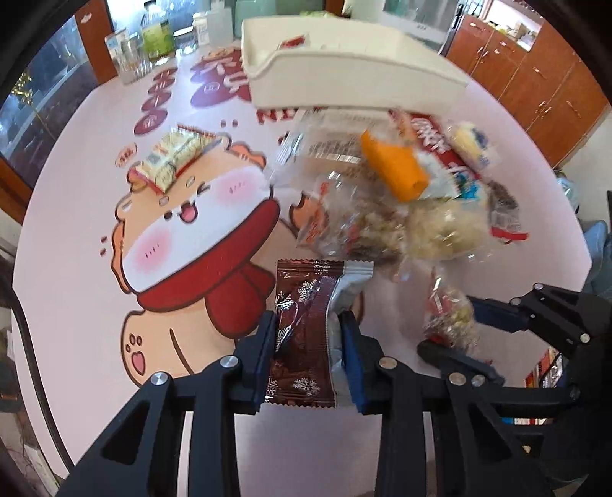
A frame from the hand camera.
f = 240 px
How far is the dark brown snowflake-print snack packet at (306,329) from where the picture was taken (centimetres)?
11 cm
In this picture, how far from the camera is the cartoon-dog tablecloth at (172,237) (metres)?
0.18 m
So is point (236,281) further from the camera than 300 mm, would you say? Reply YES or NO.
NO
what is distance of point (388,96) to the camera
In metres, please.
0.24 m
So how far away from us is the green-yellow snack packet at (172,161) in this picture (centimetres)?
19 cm
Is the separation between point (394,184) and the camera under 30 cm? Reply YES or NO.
YES
